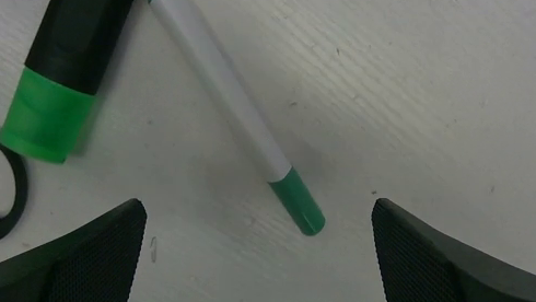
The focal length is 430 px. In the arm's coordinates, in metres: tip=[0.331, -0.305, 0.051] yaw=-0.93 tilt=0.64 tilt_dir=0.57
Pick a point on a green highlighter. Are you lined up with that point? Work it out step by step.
Green highlighter: pixel (88, 10)
Where the gripper would land if lowered vertically: (250, 198)
Gap right in the picture ~ -0.058 m
Gap up in the picture ~ 0.076 m
Picture right, in the arm's axes = (cos(yaw), sin(yaw)) = (cos(-0.93), sin(-0.93)) = (0.598, -0.802)
Picture up, in the arm's axes = (-sin(yaw), cos(yaw)) = (0.802, 0.598)
Move = gap right * picture right + gap up * picture up = -0.058 * (0.598, -0.802) + 0.076 * (0.802, 0.598) = (0.026, 0.092) m
New position = tip + move = (0.331, -0.305) + (0.026, 0.092) = (0.357, -0.213) m
Distance to move = sqrt(0.026**2 + 0.092**2) = 0.096 m
Lined up (within 0.02 m)? 0.096 >= 0.02, so no
